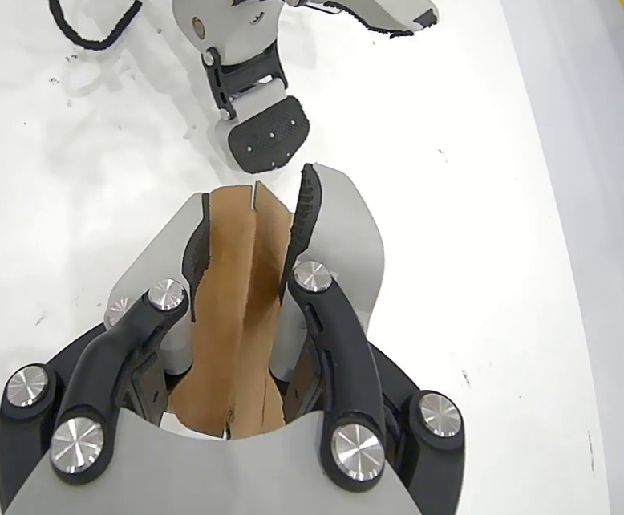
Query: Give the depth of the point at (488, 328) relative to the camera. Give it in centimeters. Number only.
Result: 33.7
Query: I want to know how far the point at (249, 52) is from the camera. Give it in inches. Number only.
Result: 7.8
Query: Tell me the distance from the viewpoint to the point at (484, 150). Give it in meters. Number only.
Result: 0.371
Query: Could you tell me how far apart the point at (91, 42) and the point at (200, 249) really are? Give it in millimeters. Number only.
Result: 201
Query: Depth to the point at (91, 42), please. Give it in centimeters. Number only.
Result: 20.9
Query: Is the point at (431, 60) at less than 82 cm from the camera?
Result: yes
